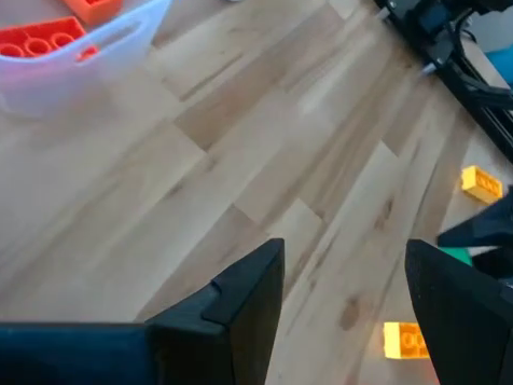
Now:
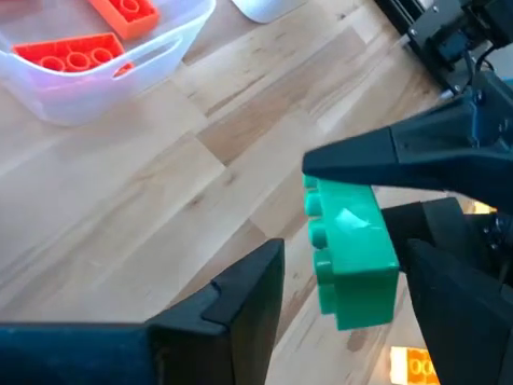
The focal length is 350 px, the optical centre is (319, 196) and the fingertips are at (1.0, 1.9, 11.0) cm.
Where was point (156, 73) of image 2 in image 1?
[124, 58]
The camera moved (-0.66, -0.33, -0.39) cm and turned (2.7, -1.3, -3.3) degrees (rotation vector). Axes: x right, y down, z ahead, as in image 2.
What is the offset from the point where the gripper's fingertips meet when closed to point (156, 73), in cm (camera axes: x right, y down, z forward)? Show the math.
In image 1: (124, 58)
Lens distortion: small
Without the rotation = (124, 58) rotated by (-2.7, 1.3, 3.3) degrees = (145, 68)
Disparity in x = 145 - 156 = -11 px
Pixels from centre = 145 - 319 = -174 px
Depth = (focal length * move right - pixels from centre * move ahead) / disparity = (350 * (-0.66) - (-174) * (-0.39)) / (-11) = (-231 - 67.86) / (-11) = -298.86 / (-11) = 27.2 cm
Right of the camera = (x - centre x) * depth / focal length = (156 - 319) * 27.2 / 350 = -12.7 cm
Down from the camera = (y - centre y) * depth / focal length = (73 - 196) * 27.2 / 350 = -9.6 cm
From the fingertips = (right, down, depth) - fingertips = (-12.7, -9.6, 27.2) - (1.0, 1.9, 11.0) = (-13.7, -11.5, 16.2) cm
If I closed now, would that point be between the fingertips? no
